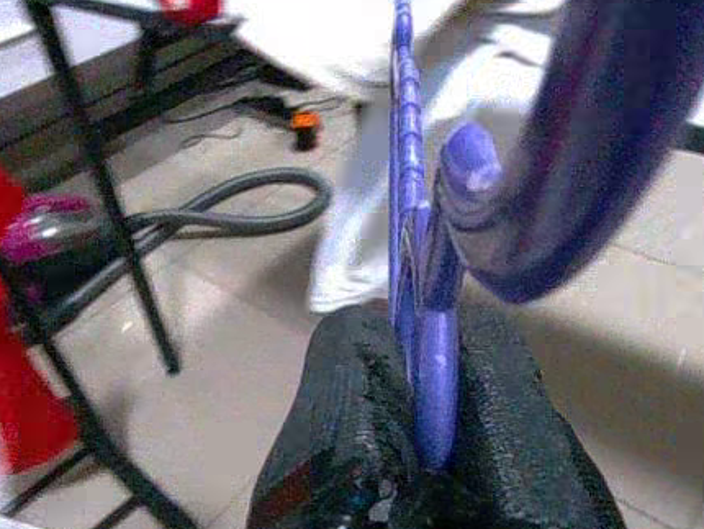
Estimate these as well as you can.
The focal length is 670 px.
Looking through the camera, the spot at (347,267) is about 0.514 m away.
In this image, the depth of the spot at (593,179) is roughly 0.060 m.
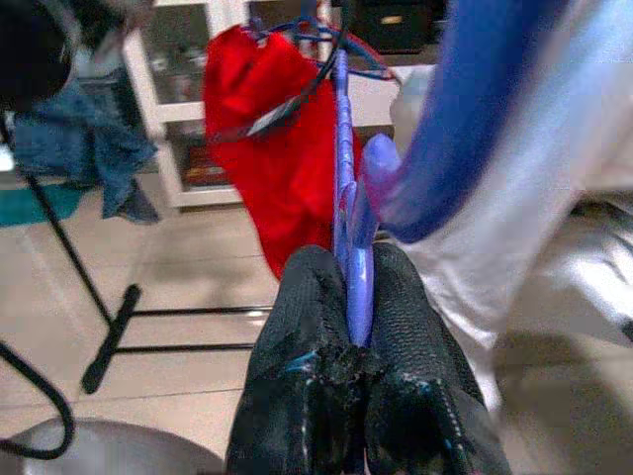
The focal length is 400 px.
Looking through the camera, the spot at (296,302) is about 0.069 m away.
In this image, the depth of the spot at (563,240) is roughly 0.363 m.
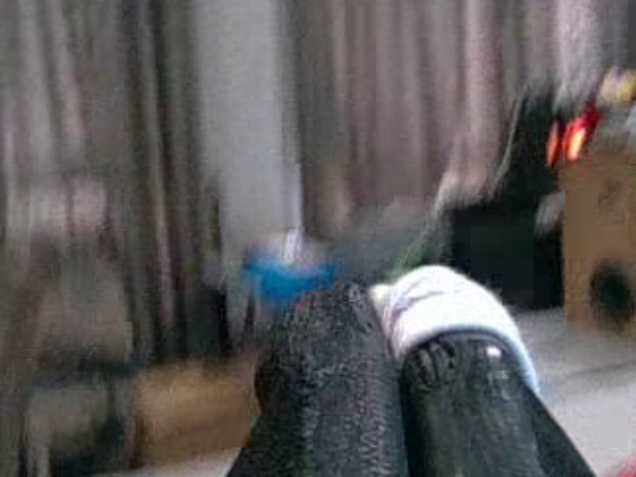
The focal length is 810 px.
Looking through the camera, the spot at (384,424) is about 0.070 m away.
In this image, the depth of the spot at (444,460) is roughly 0.067 m.
